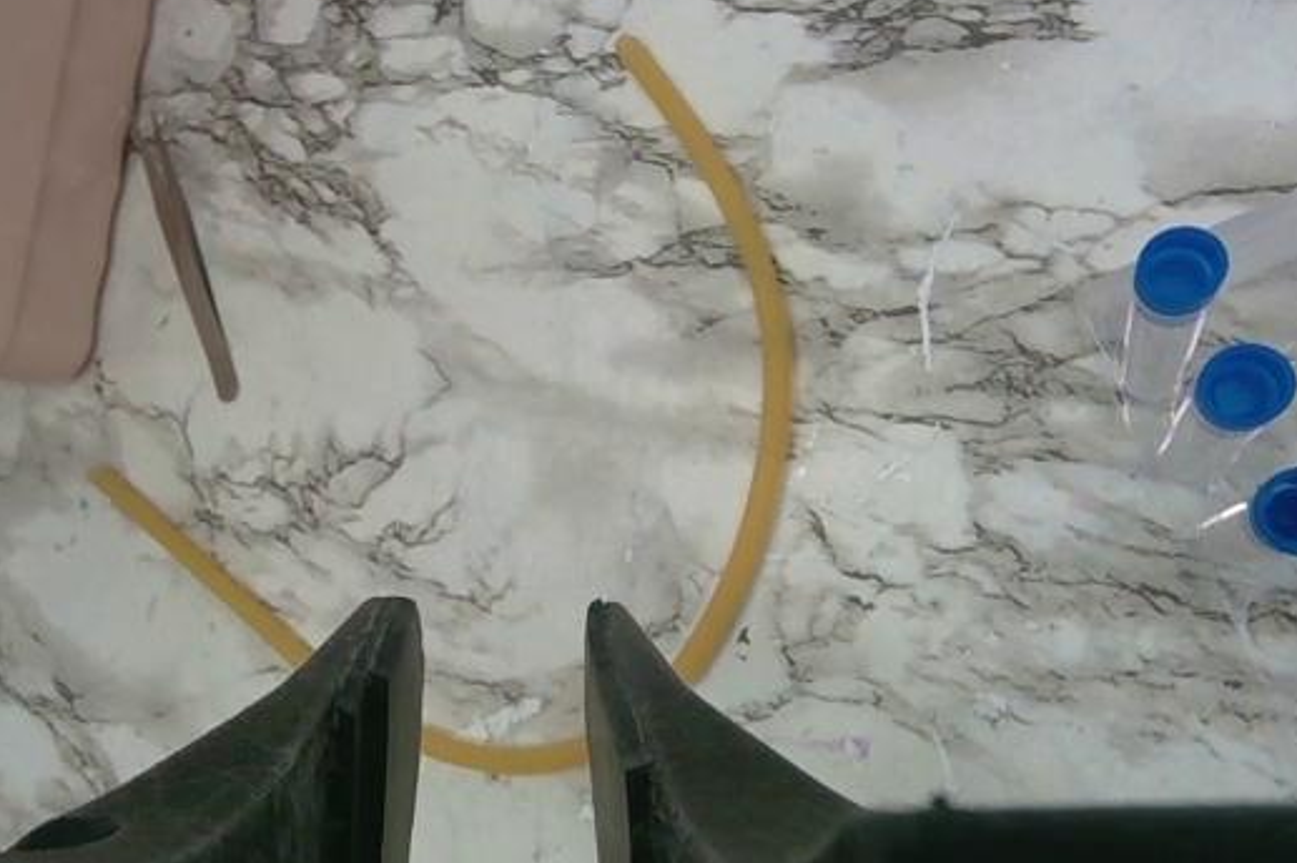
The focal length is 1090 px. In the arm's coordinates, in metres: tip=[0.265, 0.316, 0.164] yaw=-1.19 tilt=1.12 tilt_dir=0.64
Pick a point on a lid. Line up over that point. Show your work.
Lid: pixel (1177, 274)
Spot straight below the gripper: (792, 654)
Offset right in the image ≈ 0.089 m
Offset up in the image ≈ 0.055 m
Image right, in the arm's axes = (cos(yaw), sin(yaw)) = (cos(-1.19), sin(-1.19)) = (0.372, -0.928)
Image up, in the arm's axes = (-sin(yaw), cos(yaw)) = (0.928, 0.372)
Move = offset right * image right + offset up * image up = 0.089 * (0.372, -0.928) + 0.055 * (0.928, 0.372) = (0.084, -0.062) m
Goal = tip + move = (0.265, 0.316) + (0.084, -0.062) = (0.349, 0.254) m
Distance to move = sqrt(0.084^2 + (-0.062)^2) = 0.104 m
Lined up already (within 0.02 m)? 0.104 >= 0.02, so no
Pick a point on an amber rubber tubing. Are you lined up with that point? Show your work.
Amber rubber tubing: pixel (497, 758)
Spot straight below the gripper: (792, 654)
Offset right in the image ≈ -0.087 m
Offset up in the image ≈ -0.027 m
Image right, in the arm's axes = (cos(yaw), sin(yaw)) = (cos(-1.19), sin(-1.19)) = (0.372, -0.928)
Image up, in the arm's axes = (-sin(yaw), cos(yaw)) = (0.928, 0.372)
Move = offset right * image right + offset up * image up = -0.087 * (0.372, -0.928) + (-0.027) * (0.928, 0.372) = (-0.057, 0.071) m
Goal = tip + move = (0.265, 0.316) + (-0.057, 0.071) = (0.208, 0.387) m
Distance to move = sqrt((-0.057)^2 + 0.071^2) = 0.091 m
Lined up (within 0.02 m)? 0.091 >= 0.02, so no
